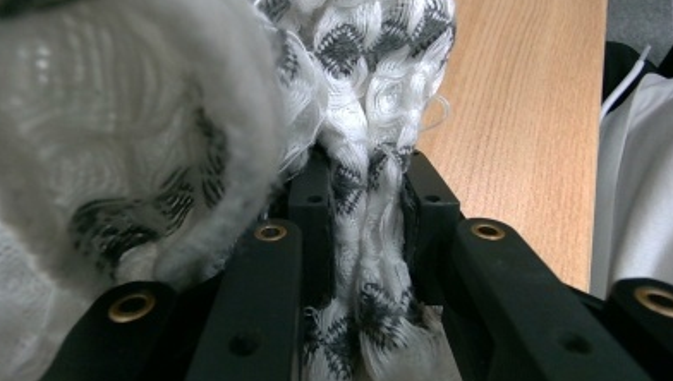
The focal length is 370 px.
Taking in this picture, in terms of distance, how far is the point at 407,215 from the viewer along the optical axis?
0.280ft

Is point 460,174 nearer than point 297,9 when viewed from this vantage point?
No

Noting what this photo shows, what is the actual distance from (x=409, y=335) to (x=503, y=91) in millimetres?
111

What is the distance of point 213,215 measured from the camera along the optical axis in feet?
0.246

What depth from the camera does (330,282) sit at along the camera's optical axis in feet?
0.271

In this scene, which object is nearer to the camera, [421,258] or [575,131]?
[421,258]

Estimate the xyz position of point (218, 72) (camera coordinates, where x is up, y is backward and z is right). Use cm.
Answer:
(2.1, -6.7, -2.1)

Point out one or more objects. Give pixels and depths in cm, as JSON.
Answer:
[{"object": "cloth", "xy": [363, 64], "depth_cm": 8.5}]

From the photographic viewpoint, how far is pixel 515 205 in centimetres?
12.6

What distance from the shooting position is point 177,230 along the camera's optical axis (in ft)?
0.252

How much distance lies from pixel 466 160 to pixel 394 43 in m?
0.063

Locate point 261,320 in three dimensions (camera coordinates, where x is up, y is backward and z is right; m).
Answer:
(-0.019, -0.055, -0.011)

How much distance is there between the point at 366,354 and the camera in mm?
82

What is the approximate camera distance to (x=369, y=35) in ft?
0.271

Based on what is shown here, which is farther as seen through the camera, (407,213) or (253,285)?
(407,213)

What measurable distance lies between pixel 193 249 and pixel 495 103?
125mm

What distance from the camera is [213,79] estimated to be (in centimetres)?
6.7

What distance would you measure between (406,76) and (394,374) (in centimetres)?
6.8
